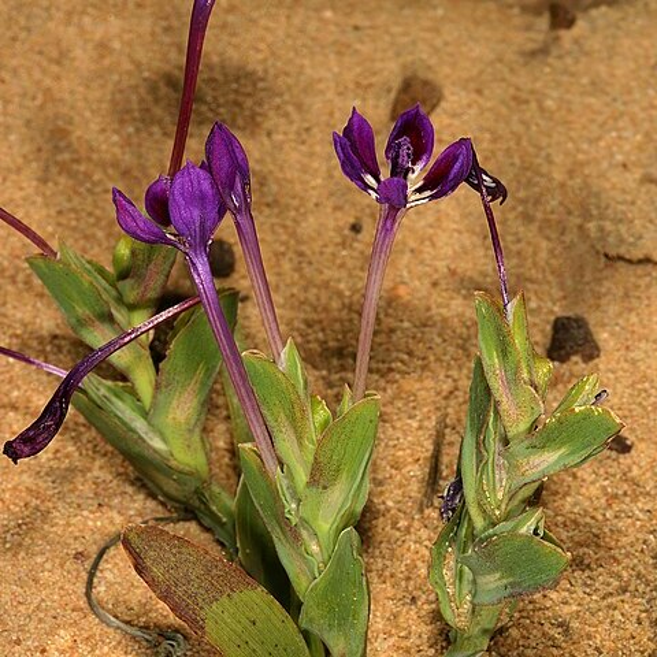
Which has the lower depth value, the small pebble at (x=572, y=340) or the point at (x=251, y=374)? The point at (x=251, y=374).
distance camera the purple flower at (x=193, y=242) About 310 mm.
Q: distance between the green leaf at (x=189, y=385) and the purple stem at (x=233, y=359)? About 50 mm.
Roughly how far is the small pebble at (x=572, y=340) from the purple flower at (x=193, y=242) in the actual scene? About 141 mm.
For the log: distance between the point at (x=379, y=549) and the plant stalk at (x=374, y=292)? About 83 mm.
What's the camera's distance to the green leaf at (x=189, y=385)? About 367 mm.
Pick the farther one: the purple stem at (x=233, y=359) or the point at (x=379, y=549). The point at (x=379, y=549).
